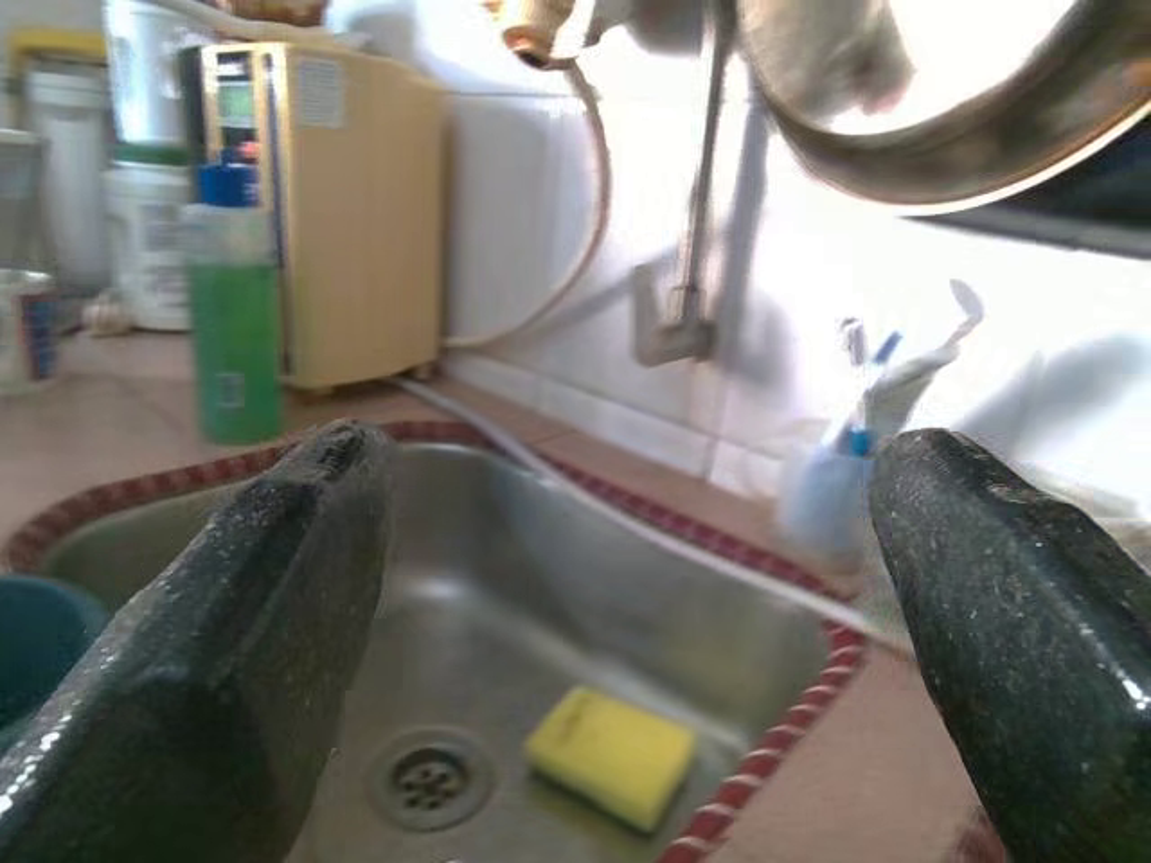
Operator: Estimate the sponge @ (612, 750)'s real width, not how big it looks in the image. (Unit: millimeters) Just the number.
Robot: 100
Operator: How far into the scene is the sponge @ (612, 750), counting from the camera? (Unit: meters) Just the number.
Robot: 0.471
